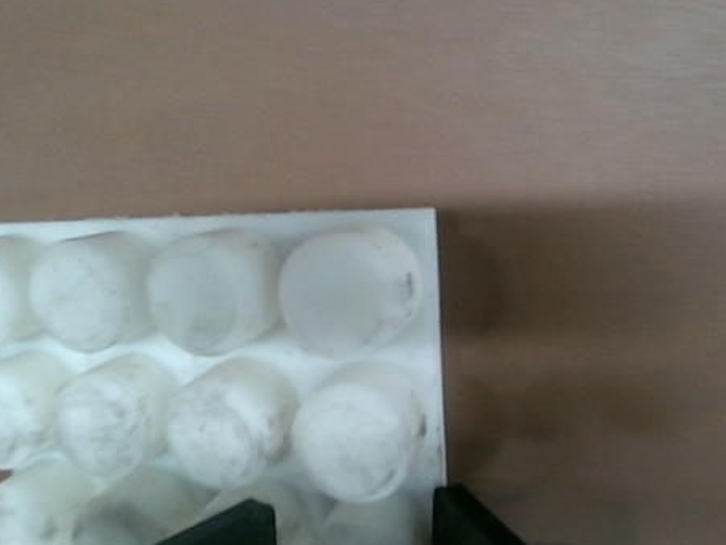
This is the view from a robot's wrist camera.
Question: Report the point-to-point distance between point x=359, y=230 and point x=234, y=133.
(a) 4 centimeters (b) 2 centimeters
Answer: (a)

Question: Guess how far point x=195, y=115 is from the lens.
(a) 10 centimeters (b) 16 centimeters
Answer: (b)

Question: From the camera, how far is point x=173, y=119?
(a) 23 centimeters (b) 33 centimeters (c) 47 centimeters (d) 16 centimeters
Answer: (d)

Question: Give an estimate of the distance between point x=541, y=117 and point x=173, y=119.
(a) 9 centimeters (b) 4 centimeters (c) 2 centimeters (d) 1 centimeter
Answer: (a)

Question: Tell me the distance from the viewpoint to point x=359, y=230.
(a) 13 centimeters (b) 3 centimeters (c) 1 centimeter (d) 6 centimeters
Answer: (a)

